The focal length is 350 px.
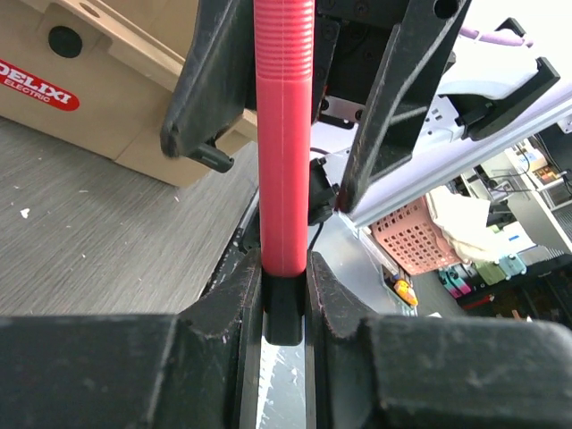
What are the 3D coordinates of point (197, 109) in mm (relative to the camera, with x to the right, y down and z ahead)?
(-31, -37, 122)

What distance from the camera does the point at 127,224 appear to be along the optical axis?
1.296ft

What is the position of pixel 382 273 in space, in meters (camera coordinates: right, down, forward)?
(0.249, 0.150, 0.909)

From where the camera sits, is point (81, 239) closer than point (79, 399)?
No

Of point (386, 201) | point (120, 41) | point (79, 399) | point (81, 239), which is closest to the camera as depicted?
point (79, 399)

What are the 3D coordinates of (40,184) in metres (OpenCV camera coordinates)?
(-0.241, -0.031, 0.341)

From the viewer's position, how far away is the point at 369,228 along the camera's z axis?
1008 millimetres

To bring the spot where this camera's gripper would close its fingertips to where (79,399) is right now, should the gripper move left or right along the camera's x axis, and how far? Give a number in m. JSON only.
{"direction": "left", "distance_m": 0.016}

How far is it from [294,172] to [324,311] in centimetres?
4.0

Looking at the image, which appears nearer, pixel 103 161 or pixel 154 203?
pixel 103 161

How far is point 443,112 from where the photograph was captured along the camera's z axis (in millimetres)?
465

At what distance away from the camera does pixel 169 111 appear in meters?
0.115

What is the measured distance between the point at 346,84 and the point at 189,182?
0.335 m

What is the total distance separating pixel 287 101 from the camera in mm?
93

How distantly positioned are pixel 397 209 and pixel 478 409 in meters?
0.898

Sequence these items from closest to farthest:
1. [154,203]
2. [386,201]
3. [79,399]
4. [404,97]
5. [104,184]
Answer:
[79,399]
[404,97]
[104,184]
[154,203]
[386,201]

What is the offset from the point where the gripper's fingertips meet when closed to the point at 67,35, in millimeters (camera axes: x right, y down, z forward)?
(-169, -159, 122)

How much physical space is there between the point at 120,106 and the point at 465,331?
377mm

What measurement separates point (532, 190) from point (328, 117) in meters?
0.958

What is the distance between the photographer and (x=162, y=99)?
0.340m

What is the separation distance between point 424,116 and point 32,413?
168 mm

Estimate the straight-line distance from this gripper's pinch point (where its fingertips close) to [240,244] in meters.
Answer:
0.386

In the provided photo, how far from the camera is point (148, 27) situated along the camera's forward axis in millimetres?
477

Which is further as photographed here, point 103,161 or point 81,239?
point 103,161

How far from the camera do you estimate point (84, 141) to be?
1.239 feet

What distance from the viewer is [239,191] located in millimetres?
602

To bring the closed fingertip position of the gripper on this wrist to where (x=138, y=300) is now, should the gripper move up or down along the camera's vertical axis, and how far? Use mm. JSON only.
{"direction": "down", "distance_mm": 71}
